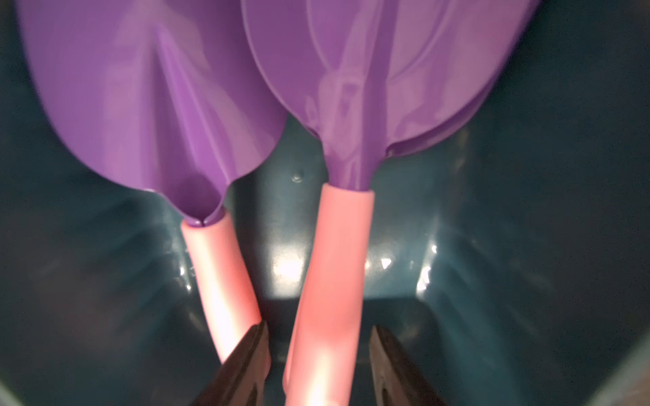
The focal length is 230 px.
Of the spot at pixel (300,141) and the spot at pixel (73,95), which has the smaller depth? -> The spot at pixel (73,95)
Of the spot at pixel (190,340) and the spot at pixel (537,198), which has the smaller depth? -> The spot at pixel (537,198)
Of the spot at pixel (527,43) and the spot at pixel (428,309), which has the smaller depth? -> The spot at pixel (527,43)
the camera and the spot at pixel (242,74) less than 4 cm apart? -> No
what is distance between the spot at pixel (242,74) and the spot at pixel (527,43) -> Roughly 8.9 cm
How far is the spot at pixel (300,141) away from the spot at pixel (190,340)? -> Roughly 11.8 cm
